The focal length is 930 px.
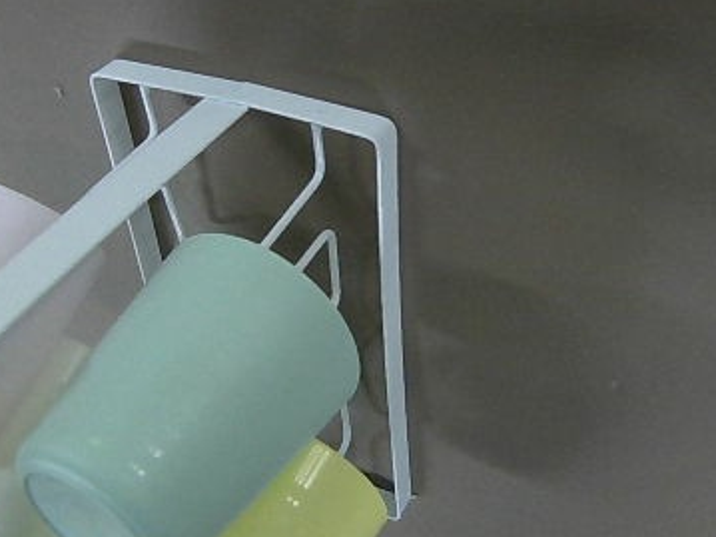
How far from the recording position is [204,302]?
0.273 meters

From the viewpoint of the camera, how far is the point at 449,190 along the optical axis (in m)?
0.342

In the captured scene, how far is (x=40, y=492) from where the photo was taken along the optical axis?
264 millimetres

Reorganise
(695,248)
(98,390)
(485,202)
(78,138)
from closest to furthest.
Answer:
(98,390), (695,248), (485,202), (78,138)

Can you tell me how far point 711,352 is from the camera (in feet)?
1.089

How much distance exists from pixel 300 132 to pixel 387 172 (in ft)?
0.139

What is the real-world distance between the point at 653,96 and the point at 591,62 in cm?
2.2

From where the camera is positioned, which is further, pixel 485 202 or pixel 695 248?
pixel 485 202

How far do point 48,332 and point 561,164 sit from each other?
18.3cm

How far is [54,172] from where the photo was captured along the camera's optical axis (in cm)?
44.7

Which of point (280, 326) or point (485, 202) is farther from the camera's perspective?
point (485, 202)

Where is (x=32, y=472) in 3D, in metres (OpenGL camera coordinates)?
(-0.086, -0.053, -0.256)

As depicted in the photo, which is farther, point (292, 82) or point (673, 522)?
point (673, 522)

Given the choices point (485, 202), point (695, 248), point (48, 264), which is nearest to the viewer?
point (48, 264)

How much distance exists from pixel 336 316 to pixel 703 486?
0.613ft

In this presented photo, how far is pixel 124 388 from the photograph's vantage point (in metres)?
0.257

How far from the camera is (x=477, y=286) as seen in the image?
1.198 feet

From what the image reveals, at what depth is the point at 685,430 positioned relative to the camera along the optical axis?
362 millimetres

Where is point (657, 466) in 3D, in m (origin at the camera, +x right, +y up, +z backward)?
(0.123, -0.081, -0.382)

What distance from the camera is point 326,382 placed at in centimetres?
28.7

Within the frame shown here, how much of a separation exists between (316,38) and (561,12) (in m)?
0.092

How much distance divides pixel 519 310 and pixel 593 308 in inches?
1.21

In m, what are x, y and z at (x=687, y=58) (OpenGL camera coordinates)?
(0.099, 0.063, -0.269)
